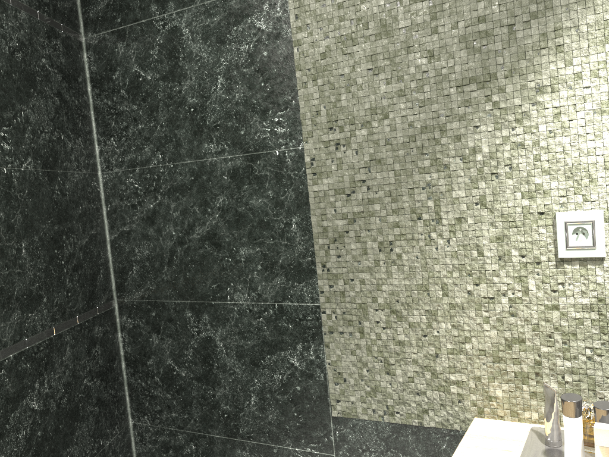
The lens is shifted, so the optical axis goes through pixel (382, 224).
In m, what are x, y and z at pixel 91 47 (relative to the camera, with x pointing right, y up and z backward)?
(-1.21, 0.74, -2.16)

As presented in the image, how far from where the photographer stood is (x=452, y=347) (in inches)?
64.2

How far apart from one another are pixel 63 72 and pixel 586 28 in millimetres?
1889

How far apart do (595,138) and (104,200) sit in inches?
76.9

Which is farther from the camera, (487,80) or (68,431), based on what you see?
(68,431)

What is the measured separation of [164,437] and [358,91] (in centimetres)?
168

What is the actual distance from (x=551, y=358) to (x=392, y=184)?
2.31ft

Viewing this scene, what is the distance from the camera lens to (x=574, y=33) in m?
1.39

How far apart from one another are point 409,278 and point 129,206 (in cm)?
127

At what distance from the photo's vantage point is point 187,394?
2136 millimetres

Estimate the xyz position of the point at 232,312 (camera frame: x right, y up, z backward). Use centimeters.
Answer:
(-58, -34, -199)

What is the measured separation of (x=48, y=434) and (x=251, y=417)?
669mm

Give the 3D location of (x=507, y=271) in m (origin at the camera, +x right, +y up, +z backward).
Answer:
(0.37, -0.14, -1.53)

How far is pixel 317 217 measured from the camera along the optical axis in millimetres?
1785

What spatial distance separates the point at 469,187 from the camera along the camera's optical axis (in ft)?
5.10

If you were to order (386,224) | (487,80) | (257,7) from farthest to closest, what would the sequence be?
(257,7) > (386,224) > (487,80)

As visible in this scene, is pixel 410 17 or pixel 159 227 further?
pixel 159 227

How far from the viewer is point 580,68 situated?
140 cm

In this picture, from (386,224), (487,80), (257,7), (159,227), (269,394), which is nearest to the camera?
(487,80)

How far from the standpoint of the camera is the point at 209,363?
2066 mm

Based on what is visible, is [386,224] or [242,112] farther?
[242,112]

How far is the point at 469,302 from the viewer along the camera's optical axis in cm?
159

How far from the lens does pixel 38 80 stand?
6.07 feet
